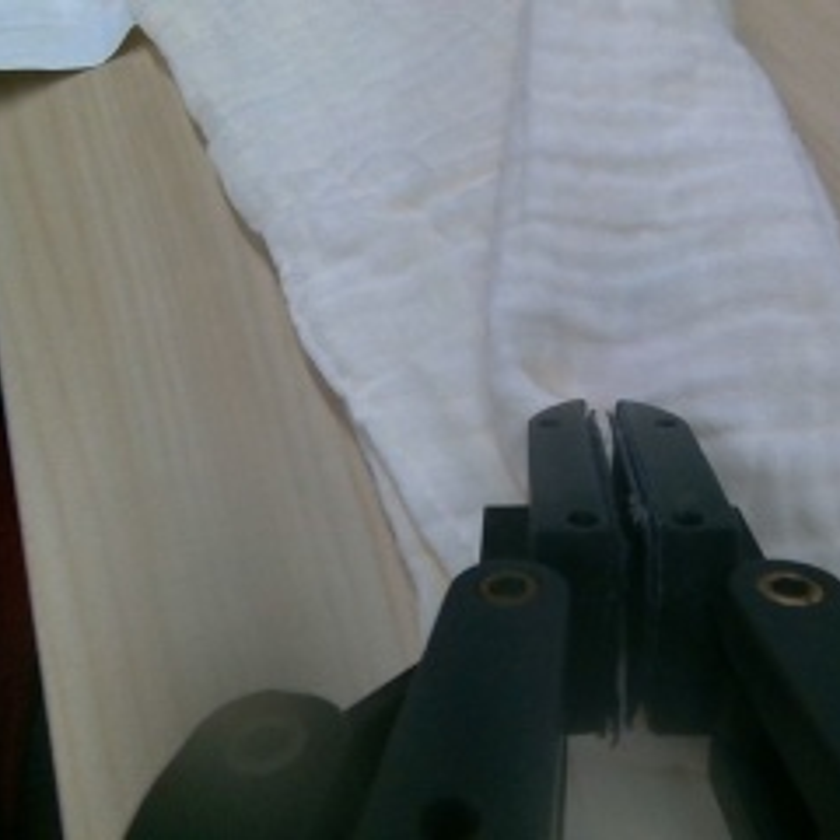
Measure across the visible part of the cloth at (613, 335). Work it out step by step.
Real span ≈ 8.8 cm
Edges: (376, 451), (839, 227)
Apparent span = √((839 − 376)² + (451 − 227)²) = 514 px
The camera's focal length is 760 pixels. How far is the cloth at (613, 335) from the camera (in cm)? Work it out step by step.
Distance = focal length × real span ÷ apparent span = 760 × 8.8 ÷ 514 = 13.0 cm
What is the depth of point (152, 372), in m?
0.147
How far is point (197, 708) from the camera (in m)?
0.116
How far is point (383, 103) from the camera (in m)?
0.171
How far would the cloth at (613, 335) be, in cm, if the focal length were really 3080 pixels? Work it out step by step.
Distance = focal length × real span ÷ apparent span = 3080 × 8.8 ÷ 514 = 52.7 cm
